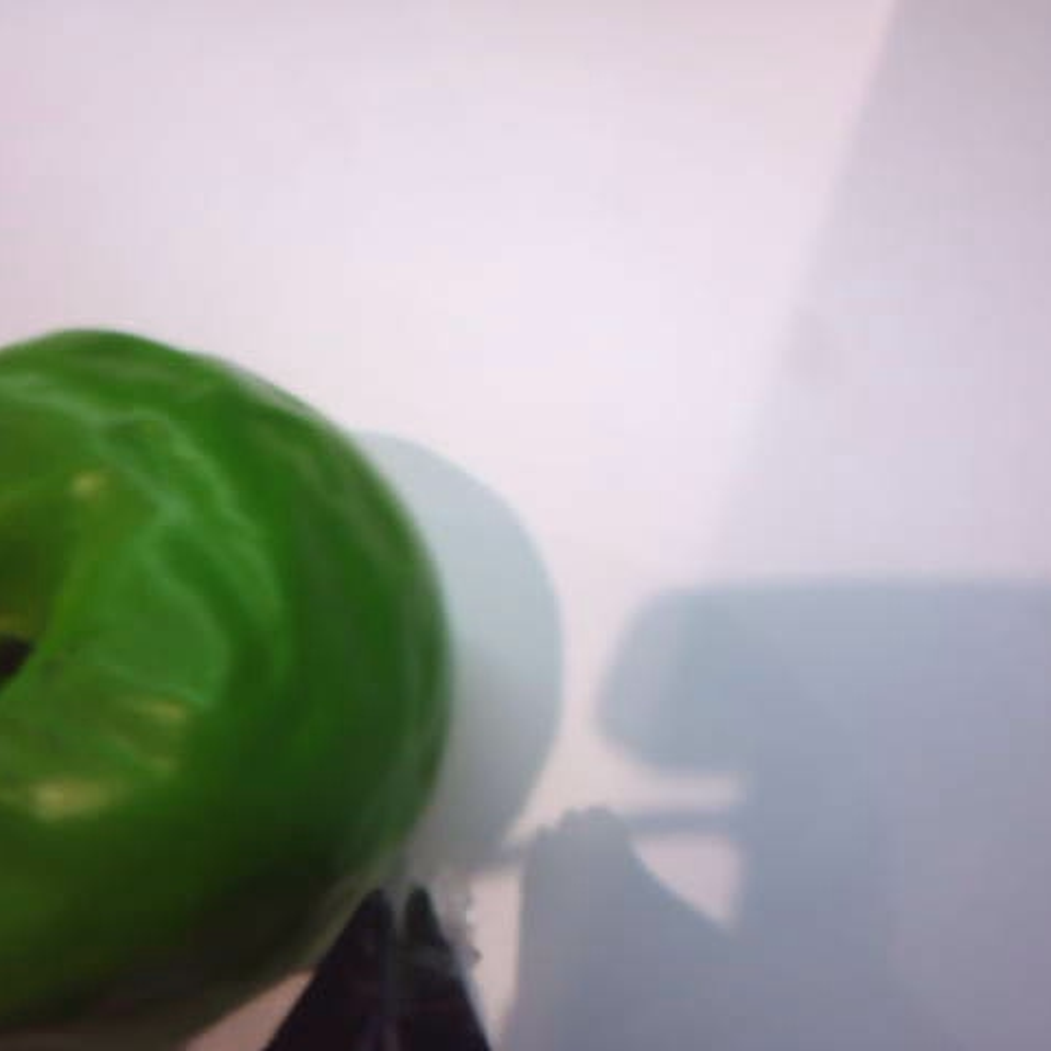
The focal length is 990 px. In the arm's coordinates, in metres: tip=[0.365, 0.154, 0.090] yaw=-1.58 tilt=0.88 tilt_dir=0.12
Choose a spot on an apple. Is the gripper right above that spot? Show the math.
Apple: pixel (93, 703)
Going straight down, the gripper lands at: (492, 893)
Error right in the image ~ -0.023 m
Error up in the image ~ 0.016 m
Image right, in the arm's axes = (cos(yaw), sin(yaw)) = (cos(-1.58), sin(-1.58)) = (-0.009, -1.000)
Image up, in the arm's axes = (-sin(yaw), cos(yaw)) = (1.000, -0.009)
Move = error right * image right + error up * image up = -0.023 * (-0.009, -1.000) + 0.016 * (1.000, -0.009) = (0.016, 0.023) m
Goal = tip + move = (0.365, 0.154) + (0.016, 0.023) = (0.381, 0.177) m
Length of the move = sqrt(0.016**2 + 0.023**2) = 0.028 m
Lined up (within 0.02 m)? 0.028 >= 0.02, so no
